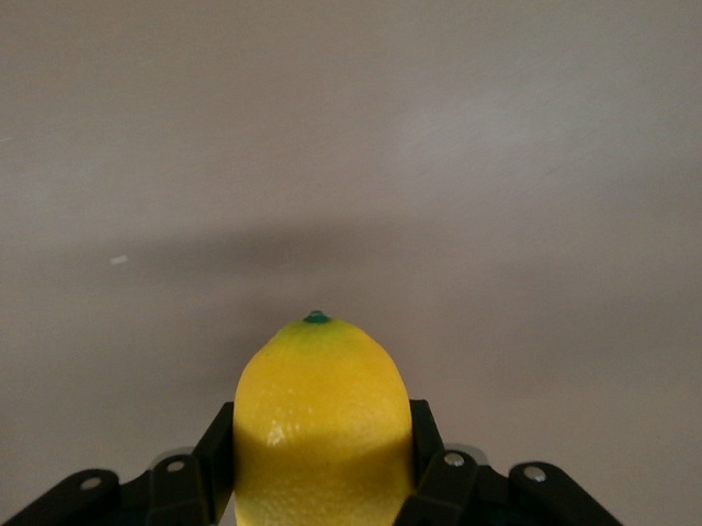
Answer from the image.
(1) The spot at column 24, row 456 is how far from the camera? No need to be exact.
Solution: 32 centimetres
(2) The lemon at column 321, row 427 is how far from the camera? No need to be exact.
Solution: 12 centimetres
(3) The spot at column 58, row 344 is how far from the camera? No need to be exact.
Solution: 31 centimetres
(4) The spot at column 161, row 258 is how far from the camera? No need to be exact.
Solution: 29 centimetres
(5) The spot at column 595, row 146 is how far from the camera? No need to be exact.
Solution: 26 centimetres
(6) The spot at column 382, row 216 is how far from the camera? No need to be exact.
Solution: 27 centimetres
